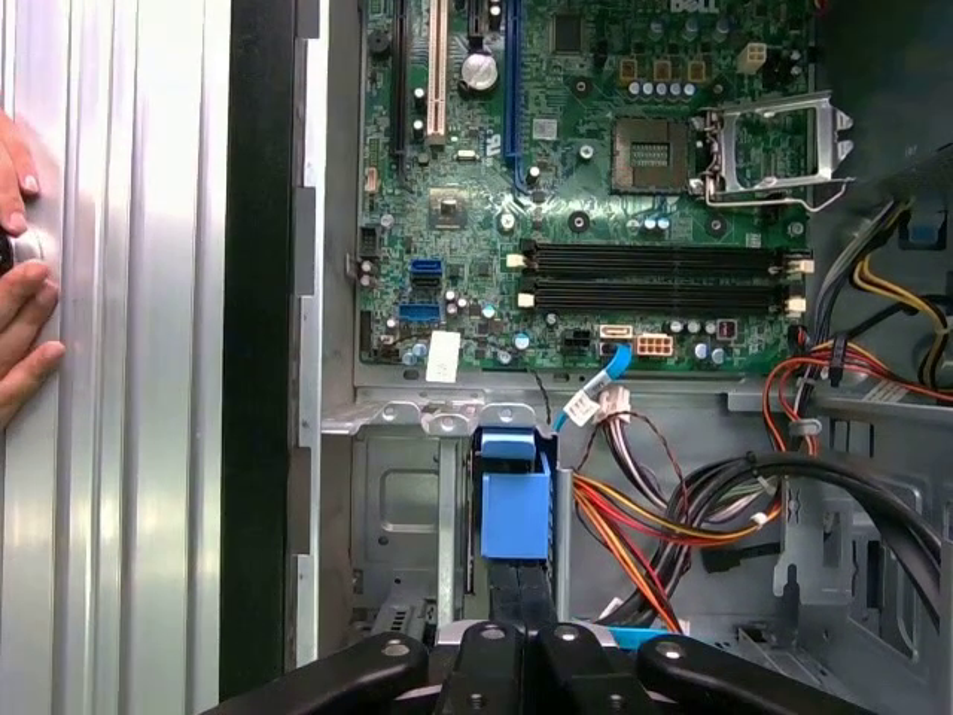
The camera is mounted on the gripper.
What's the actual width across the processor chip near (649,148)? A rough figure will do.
It's about 4 cm across.

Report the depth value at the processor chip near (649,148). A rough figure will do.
I'd estimate 32 cm.

